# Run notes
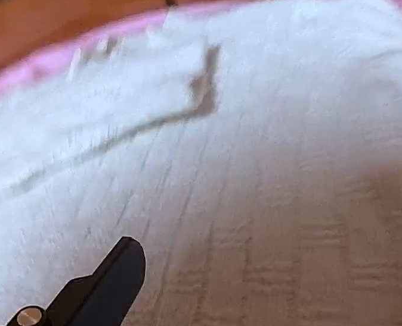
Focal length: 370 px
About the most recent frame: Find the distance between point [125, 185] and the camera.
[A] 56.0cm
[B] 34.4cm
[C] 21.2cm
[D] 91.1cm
C
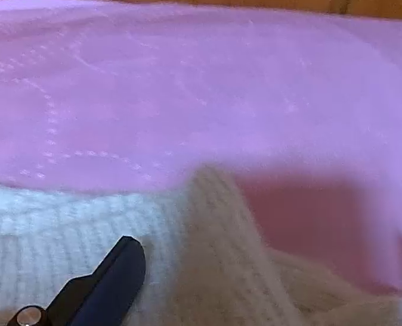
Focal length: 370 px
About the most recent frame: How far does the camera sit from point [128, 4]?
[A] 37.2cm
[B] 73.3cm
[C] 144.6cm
A
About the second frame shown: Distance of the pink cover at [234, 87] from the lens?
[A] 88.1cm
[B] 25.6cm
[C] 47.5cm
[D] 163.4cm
B
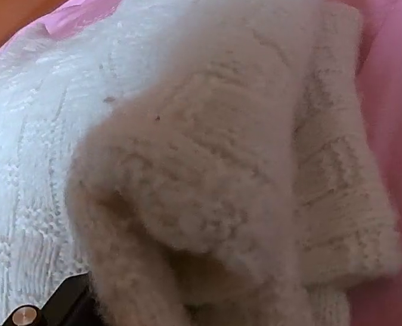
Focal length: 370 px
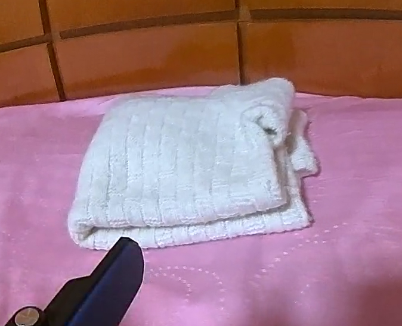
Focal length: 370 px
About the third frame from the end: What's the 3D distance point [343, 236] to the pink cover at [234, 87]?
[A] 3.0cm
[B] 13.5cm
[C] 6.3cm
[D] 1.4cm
B
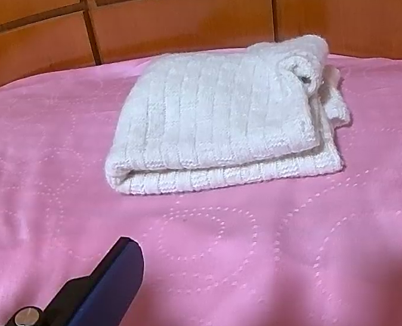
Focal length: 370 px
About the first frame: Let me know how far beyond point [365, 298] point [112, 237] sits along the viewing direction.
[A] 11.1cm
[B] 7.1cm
B
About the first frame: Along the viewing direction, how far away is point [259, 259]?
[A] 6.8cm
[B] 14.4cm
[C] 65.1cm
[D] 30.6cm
B
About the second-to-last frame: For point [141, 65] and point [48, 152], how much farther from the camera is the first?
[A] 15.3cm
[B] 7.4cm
A
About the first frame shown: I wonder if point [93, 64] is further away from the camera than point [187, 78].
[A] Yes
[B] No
A
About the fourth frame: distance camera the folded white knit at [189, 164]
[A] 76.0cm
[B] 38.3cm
B
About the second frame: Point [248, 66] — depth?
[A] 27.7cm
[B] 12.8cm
A
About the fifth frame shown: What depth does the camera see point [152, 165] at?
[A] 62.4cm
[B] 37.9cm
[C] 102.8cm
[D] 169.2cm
B
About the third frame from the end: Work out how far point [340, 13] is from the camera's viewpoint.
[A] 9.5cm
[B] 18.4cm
B
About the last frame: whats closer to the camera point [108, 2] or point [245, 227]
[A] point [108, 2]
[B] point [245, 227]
B
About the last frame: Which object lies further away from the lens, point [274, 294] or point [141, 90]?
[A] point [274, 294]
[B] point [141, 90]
B
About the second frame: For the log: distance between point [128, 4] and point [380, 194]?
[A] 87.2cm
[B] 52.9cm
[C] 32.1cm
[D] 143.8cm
C
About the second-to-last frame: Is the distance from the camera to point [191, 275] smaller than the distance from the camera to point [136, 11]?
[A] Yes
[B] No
A
